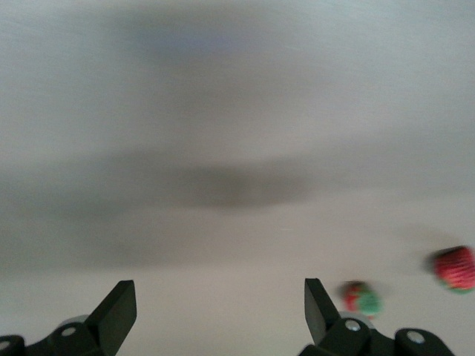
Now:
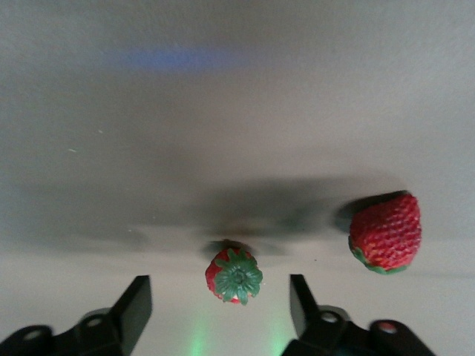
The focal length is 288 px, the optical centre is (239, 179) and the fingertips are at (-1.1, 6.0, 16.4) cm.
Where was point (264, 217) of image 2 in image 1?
[380, 264]
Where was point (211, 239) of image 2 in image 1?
[343, 281]
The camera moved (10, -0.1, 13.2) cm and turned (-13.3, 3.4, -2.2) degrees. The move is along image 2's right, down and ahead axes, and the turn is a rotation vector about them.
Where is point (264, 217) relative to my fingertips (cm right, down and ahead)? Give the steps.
In image 1: (380, 264)
Lens distortion: small
Without the rotation = (380, 264) rotated by (13.3, -3.4, 2.2) degrees = (352, 198)
Parallax in x = 352 − 264 = 88 px
Pixels from centre = 352 − 239 = 113 px
Depth = (focal length × move right − pixels from centre × move ahead) / parallax = (288 × 10 − 113 × 13.2) / 88 = (2880 − 1491.6) / 88 = 1388.4 / 88 = 15.8 cm
Right of the camera = (x − centre x) × depth / focal length = (264 − 239) × 15.8 / 288 = 1.4 cm
Down from the camera = (y − centre y) × depth / focal length = (217 − 179) × 15.8 / 288 = 2.1 cm
From the fingertips = (right, down, depth) − fingertips = (1.4, 2.1, 15.8) − (-1.1, 6.0, 16.4) = (2.5, -3.9, -0.6) cm
Between the fingers? no
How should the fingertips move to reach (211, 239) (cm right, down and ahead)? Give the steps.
In image 1: (343, 281)
Lens distortion: small
Without the rotation = (343, 281) rotated by (13.3, -3.4, 2.2) degrees = (317, 212)
Parallax in x = 317 − 211 = 106 px
Pixels from centre = 317 − 239 = 78 px
Depth = (focal length × move right − pixels from centre × move ahead) / parallax = (288 × 10 − 78 × 13.2) / 106 = (2880 − 1029.6) / 106 = 1850.4 / 106 = 17.5 cm
Right of the camera = (x − centre x) × depth / focal length = (211 − 239) × 17.5 / 288 = -1.7 cm
Down from the camera = (y − centre y) × depth / focal length = (239 − 179) × 17.5 / 288 = 3.6 cm
From the fingertips = (right, down, depth) − fingertips = (-1.7, 3.6, 17.5) − (-1.1, 6.0, 16.4) = (-0.6, -2.4, 1.1) cm
Between the fingers? no
